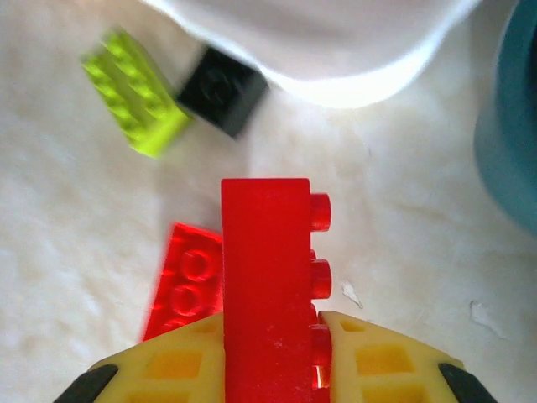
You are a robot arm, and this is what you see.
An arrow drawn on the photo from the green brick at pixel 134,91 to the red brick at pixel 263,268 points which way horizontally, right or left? Right
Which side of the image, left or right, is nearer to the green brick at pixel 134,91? Left
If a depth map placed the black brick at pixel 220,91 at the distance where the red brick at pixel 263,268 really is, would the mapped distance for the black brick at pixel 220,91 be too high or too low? Too low
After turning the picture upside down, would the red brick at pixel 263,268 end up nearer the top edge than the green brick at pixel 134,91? Yes
